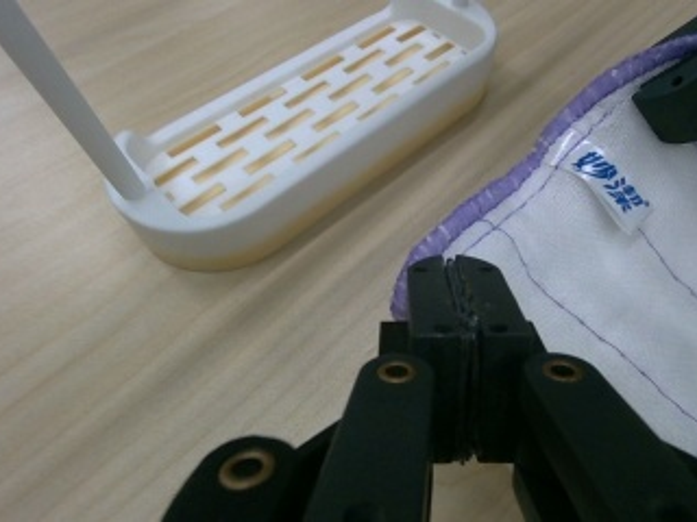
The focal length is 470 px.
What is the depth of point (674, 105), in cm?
12.6
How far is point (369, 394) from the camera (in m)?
0.064
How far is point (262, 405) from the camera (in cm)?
14.1
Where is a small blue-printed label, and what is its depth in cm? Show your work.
Location: (608, 179)
Edges: (574, 148), (643, 217)
Span in the image = sqrt((643 - 574)**2 + (217 - 148)**2) = 98 px
Physical span ~ 2.5 cm
Depth = focal length * physical span / span in the image = 470 * 2.5 / 98 = 12.0 cm
